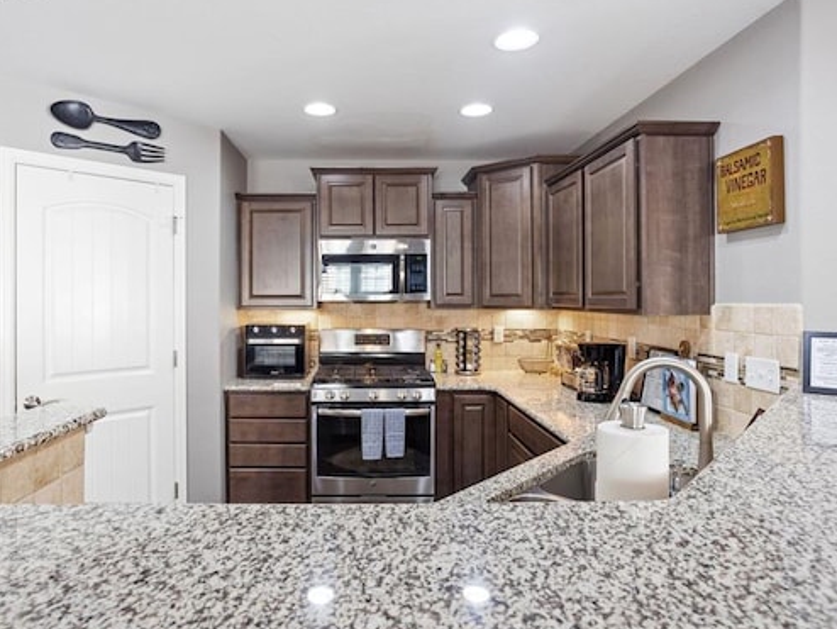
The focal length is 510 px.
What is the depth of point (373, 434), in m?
3.035
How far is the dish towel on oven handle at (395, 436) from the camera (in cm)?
304.5
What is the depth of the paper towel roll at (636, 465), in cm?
86.9
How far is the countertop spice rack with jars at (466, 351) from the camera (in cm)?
361.1
